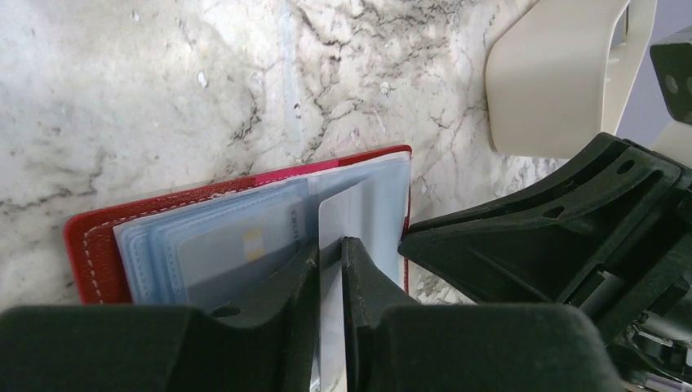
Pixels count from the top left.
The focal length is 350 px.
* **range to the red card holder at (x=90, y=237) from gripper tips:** 0.084 m.
